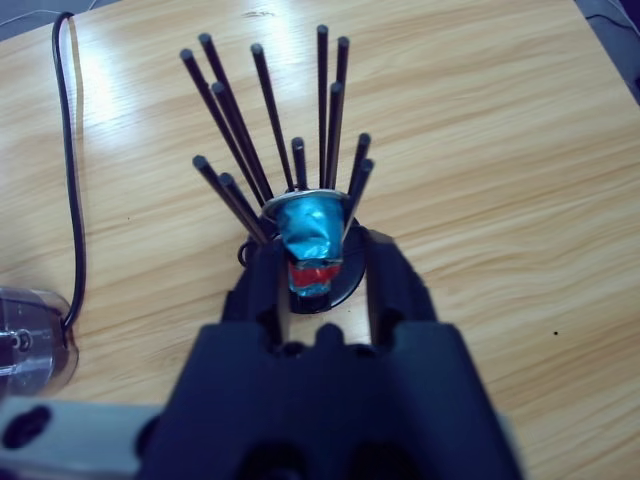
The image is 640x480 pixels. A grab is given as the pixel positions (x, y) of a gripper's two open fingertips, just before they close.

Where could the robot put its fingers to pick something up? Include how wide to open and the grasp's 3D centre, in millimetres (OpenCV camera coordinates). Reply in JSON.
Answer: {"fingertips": [[205, 203], [259, 202]], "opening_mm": 25, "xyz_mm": [-44, -24, 137]}

